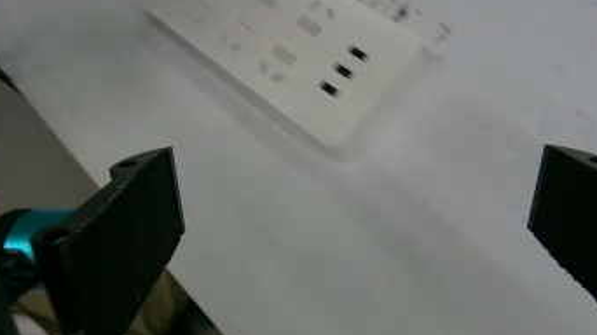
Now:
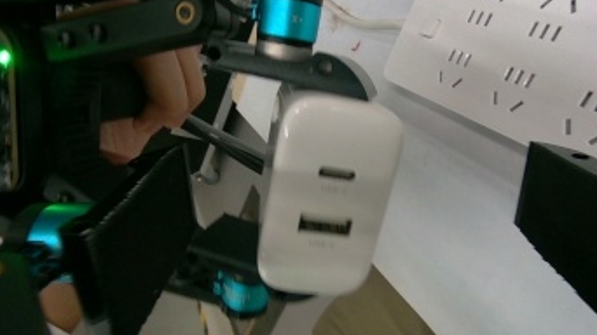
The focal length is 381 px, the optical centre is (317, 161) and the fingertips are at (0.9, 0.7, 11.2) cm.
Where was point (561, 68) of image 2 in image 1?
[268, 27]
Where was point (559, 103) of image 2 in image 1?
[261, 51]
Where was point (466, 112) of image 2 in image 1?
[199, 44]
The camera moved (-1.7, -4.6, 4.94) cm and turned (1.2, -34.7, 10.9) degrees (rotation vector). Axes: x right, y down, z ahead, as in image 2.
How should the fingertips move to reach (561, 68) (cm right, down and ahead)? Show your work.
Match in image 1: (268, 27)
Lens distortion: small
Without the rotation = (268, 27) rotated by (-1.2, 34.7, -10.9) degrees = (484, 13)
Disparity in x = 484 − 561 = -77 px
Pixels from centre = 484 − 317 = 167 px
Depth = (focal length × move right − pixels from centre × move ahead) ÷ disparity = (381 × (-1.7) − 167 × 4.94) ÷ (-77) = (-647.7 − 824.98) ÷ (-77) = -1472.68 ÷ (-77) = 19.1 cm
Right of the camera ≈ 12.4 cm
Down from the camera ≈ -4.7 cm
Offset = (right, down, depth) − fingertips = (12.4, -4.7, 19.1) − (0.9, 0.7, 11.2) = (11.5, -5.4, 7.9) cm
Would the fingertips close on that exact spot? no
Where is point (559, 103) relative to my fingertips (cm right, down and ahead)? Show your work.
Match in image 1: (261, 51)
Lens distortion: small
Without the rotation = (261, 51) rotated by (-1.2, 34.7, -10.9) degrees = (481, 41)
Disparity in x = 481 − 559 = -78 px
Pixels from centre = 481 − 317 = 164 px
Depth = (focal length × move right − pixels from centre × move ahead) ÷ disparity = (381 × (-1.7) − 164 × 4.94) ÷ (-78) = (-647.7 − 810.16) ÷ (-78) = -1457.86 ÷ (-78) = 18.7 cm
Right of the camera = (x − centre x) × depth ÷ focal length = (559 − 317) × 18.7 ÷ 381 = 11.9 cm
Down from the camera = (y − centre y) × depth ÷ focal length = (103 − 161) × 18.7 ÷ 381 = -2.8 cm
Offset = (right, down, depth) − fingertips = (11.9, -2.8, 18.7) − (0.9, 0.7, 11.2) = (11.0, -3.5, 7.5) cm
Would the fingertips close on that exact spot? no
